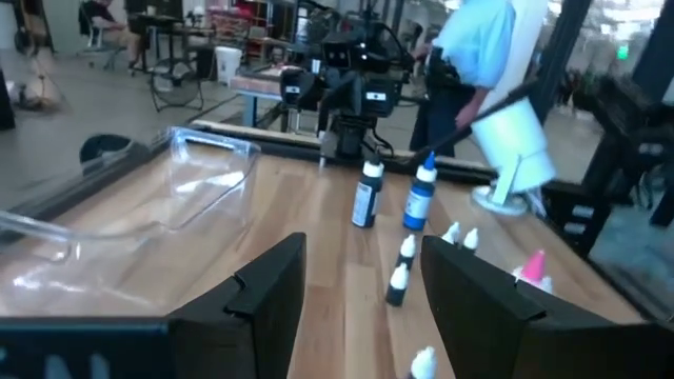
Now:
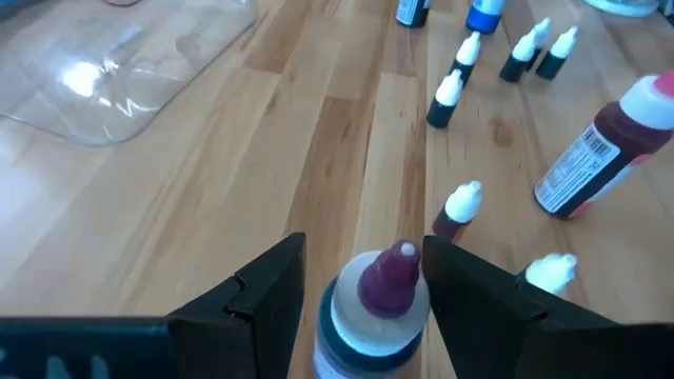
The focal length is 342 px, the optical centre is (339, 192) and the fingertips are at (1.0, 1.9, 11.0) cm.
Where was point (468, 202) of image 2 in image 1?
[427, 364]
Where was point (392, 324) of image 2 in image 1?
out of view
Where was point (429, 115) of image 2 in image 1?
[387, 297]
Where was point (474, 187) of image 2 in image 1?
[430, 351]
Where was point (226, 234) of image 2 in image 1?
out of view
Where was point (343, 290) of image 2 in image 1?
out of view
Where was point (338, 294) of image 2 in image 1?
out of view
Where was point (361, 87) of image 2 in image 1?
[333, 276]
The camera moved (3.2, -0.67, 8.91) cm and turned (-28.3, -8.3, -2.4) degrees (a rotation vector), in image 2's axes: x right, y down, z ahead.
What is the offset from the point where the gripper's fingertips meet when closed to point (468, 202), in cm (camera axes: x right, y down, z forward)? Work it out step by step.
In image 1: (427, 364)
Lens distortion: small, but the shift is too small to rely on once the turn is undone
Estimated depth ≈ 19.1 cm
Right of the camera = (x - centre x) * depth / focal length = (468 - 339) * 19.1 / 342 = 7.2 cm
Down from the camera = (y - centre y) * depth / focal length = (202 - 192) * 19.1 / 342 = 0.6 cm
Offset = (right, down, depth) - fingertips = (7.2, 0.6, 19.1) - (1.0, 1.9, 11.0) = (6.2, -1.3, 8.1) cm
Would closing now pinch that exact spot? no
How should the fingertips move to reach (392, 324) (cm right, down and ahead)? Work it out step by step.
In image 1: out of view, so can't triangulate
Estimated depth ≈ 9.0 cm
Right of the camera = (x - centre x) * depth / focal length = (392 - 339) * 9.0 / 342 = 1.4 cm
Down from the camera = (y - centre y) * depth / focal length = (324 - 192) * 9.0 / 342 = 3.5 cm
Offset = (right, down, depth) - fingertips = (1.4, 3.5, 9.0) - (1.0, 1.9, 11.0) = (0.4, 1.6, -2.0) cm
Would closing now pinch that exact spot? yes
